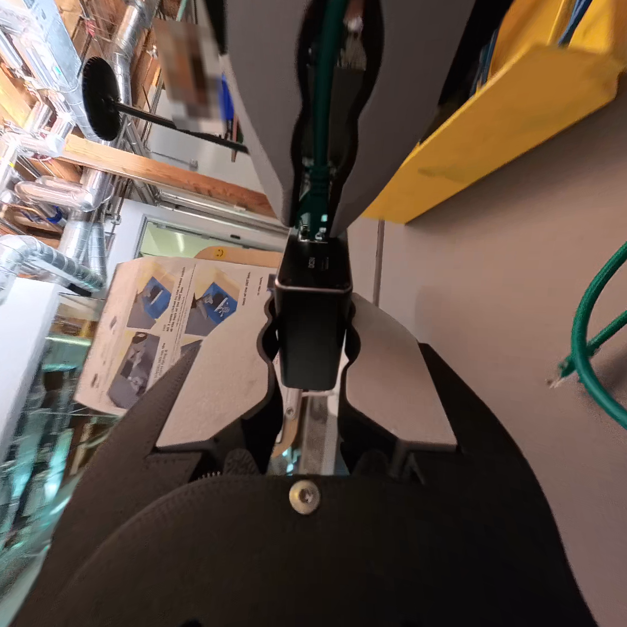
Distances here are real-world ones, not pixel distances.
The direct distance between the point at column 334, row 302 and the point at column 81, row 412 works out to 627.7 centimeters.
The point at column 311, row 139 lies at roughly 92.9 centimeters from the camera.
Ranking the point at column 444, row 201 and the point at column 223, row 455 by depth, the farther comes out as the point at column 444, row 201.
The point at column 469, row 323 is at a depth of 29.7 centimeters.
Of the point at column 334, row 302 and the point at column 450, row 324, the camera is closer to the point at column 334, row 302.
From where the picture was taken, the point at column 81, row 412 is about 457.2 centimeters away.
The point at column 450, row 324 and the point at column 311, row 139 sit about 89.0 centimeters from each other.
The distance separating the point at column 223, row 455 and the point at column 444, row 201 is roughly 41.9 centimeters.
